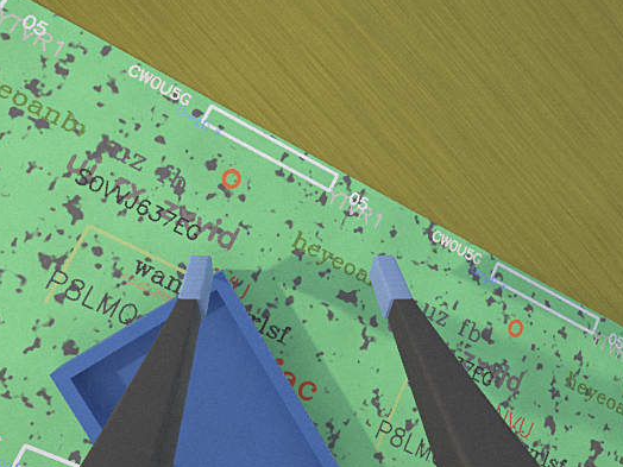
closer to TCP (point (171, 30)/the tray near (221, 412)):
the tray
